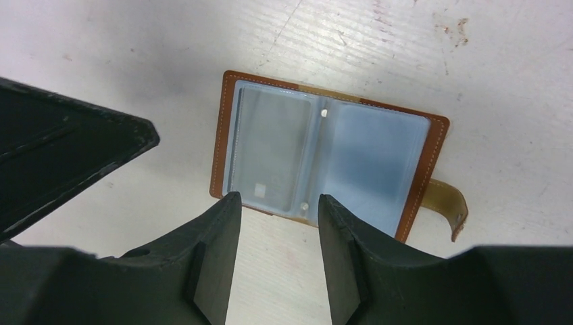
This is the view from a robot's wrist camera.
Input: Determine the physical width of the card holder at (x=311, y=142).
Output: The estimated width of the card holder at (x=311, y=142) is 10.0 cm.
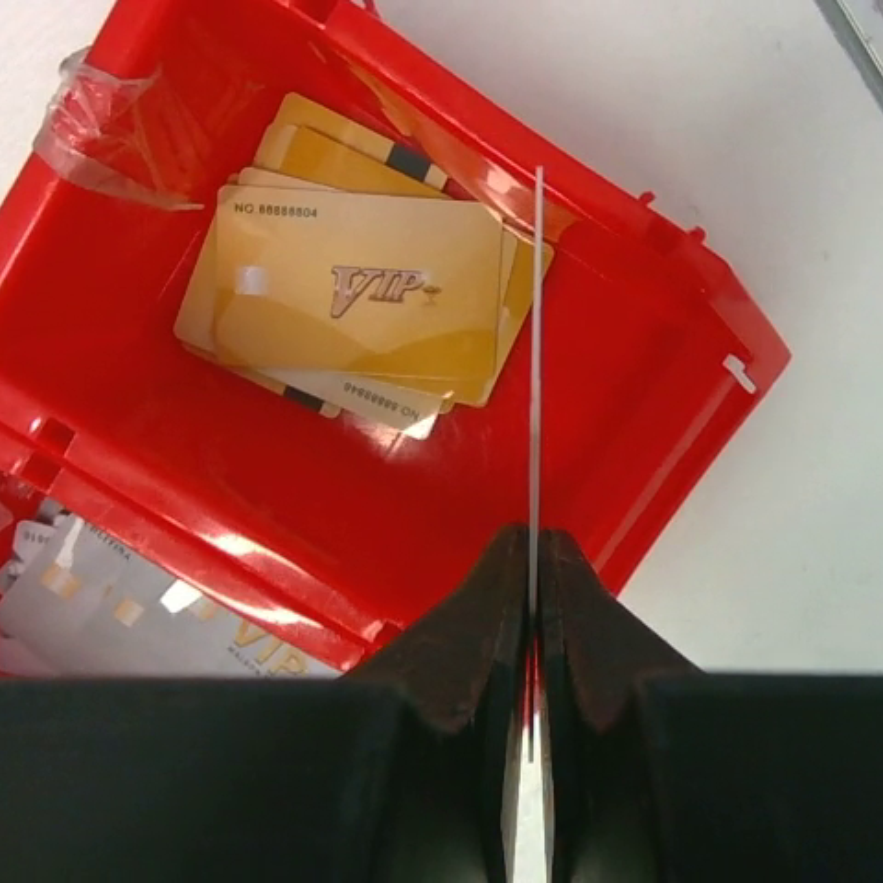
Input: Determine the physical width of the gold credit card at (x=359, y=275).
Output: The estimated width of the gold credit card at (x=359, y=275) is 5.2 cm.
